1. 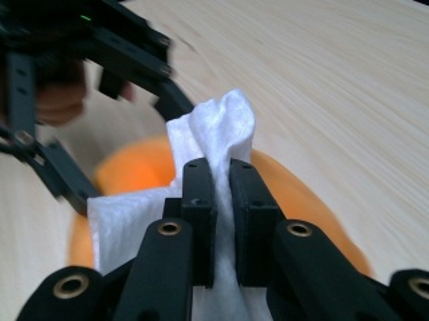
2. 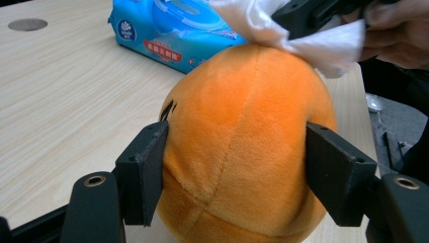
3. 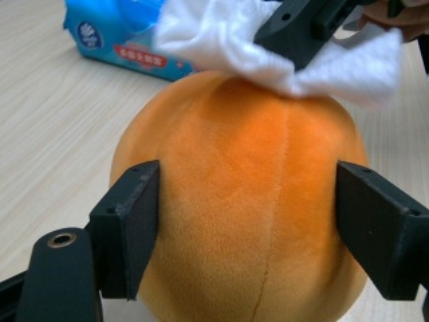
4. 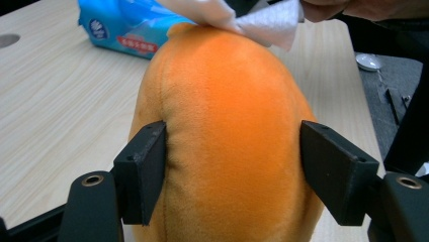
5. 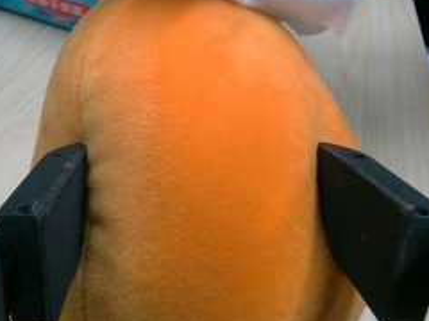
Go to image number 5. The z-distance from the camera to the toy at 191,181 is 7.6 centimeters.
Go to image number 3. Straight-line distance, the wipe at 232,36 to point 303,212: 5.4 centimeters.
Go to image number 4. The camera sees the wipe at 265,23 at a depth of 11.8 centimeters.
